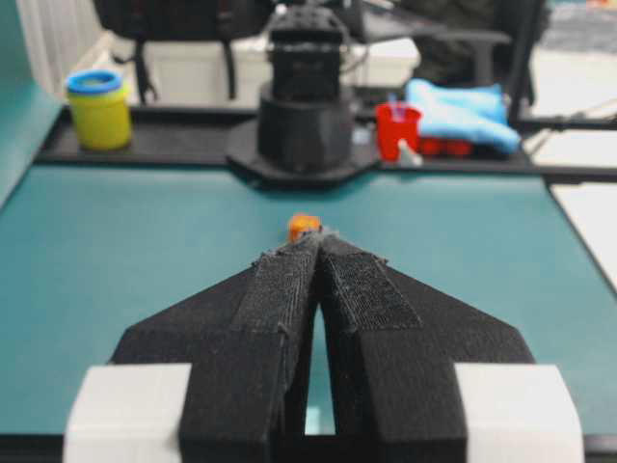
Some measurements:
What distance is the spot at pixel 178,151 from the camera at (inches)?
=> 36.2 in
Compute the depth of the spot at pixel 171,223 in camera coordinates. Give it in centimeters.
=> 73.5 cm
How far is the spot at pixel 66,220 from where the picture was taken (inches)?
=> 29.0 in
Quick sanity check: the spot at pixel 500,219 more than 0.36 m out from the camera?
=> yep
